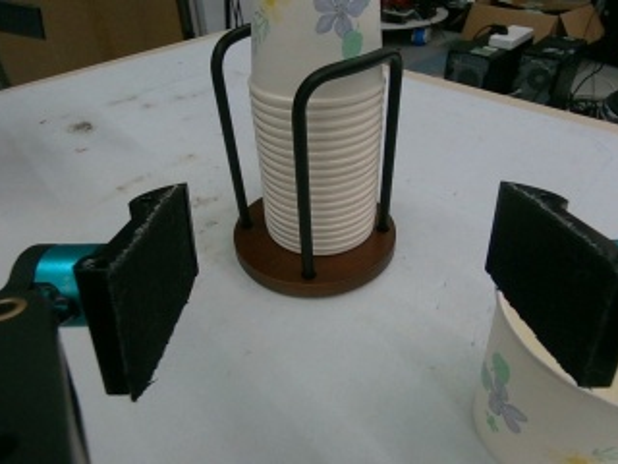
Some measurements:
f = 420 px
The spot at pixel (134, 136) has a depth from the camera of 0.42 m.
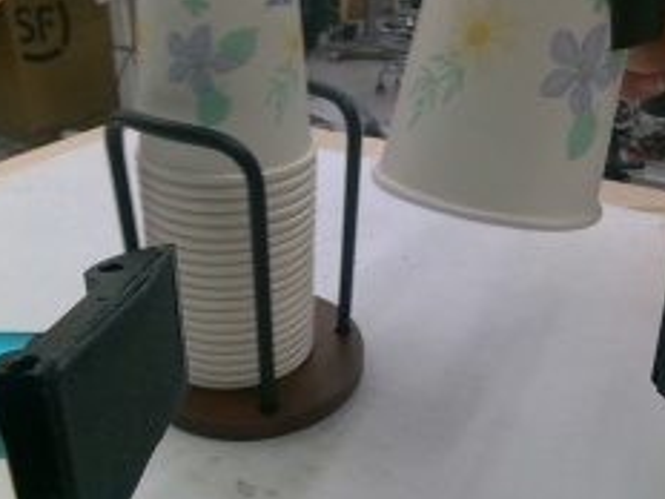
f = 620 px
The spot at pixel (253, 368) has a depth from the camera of 0.27 m.
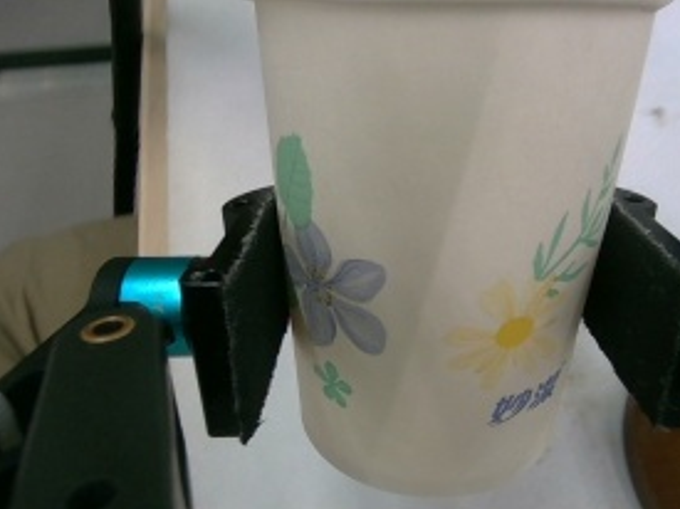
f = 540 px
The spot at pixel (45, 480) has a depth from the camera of 0.05 m.
